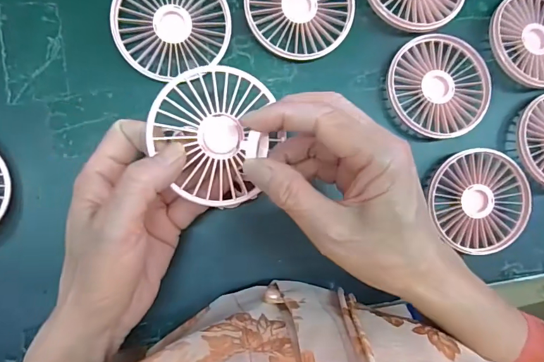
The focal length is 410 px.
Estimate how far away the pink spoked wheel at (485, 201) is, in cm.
35.2
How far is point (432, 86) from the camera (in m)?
0.343
